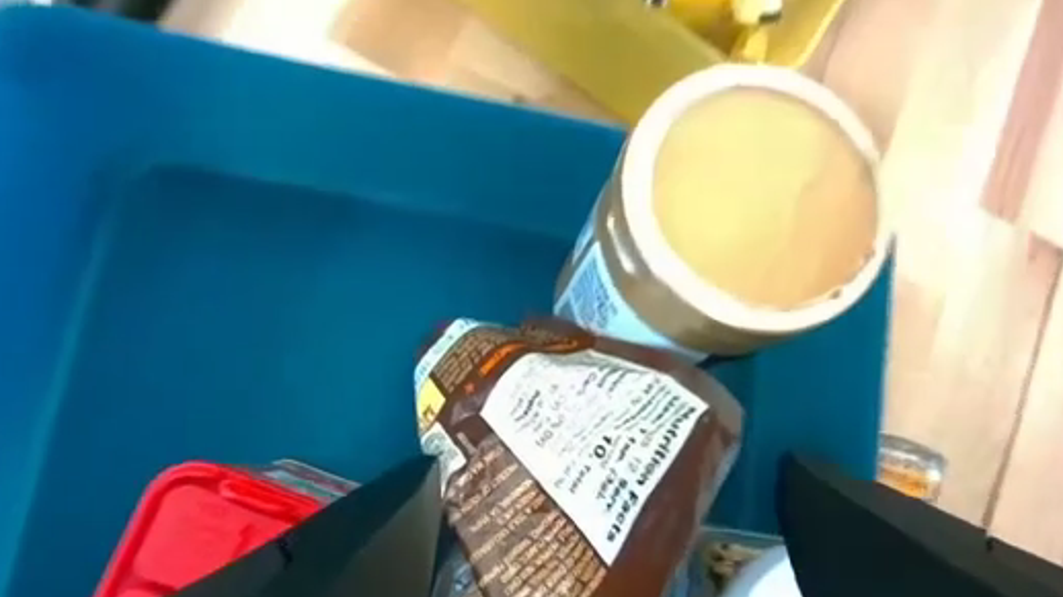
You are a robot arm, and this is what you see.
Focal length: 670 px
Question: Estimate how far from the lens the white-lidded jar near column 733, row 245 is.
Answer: The camera is 13.4cm from the white-lidded jar near column 733, row 245.

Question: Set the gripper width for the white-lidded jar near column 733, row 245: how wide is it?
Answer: Approximately 5.6cm.

